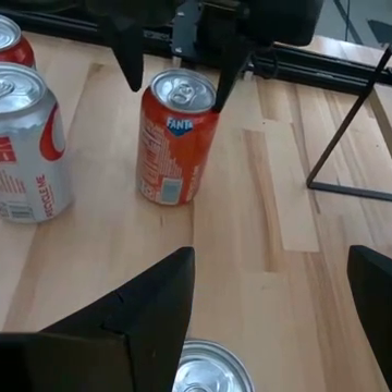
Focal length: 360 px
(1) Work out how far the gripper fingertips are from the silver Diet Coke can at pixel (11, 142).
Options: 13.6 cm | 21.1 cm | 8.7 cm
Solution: 21.1 cm
